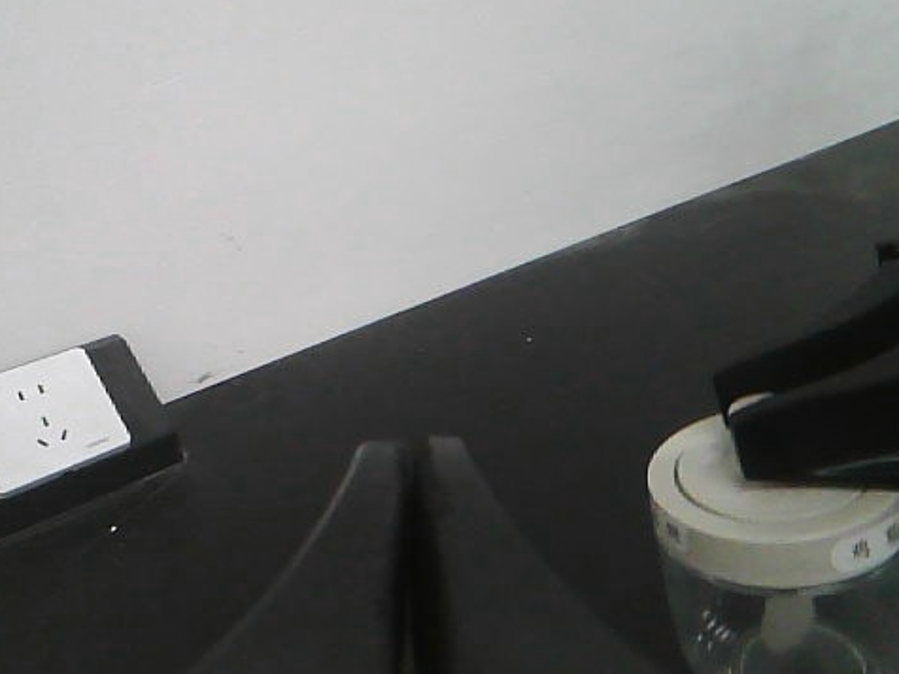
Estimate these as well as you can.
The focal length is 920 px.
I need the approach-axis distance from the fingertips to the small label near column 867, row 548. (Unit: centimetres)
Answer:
12.4 cm.
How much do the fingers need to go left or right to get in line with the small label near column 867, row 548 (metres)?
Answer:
0.139 m right.
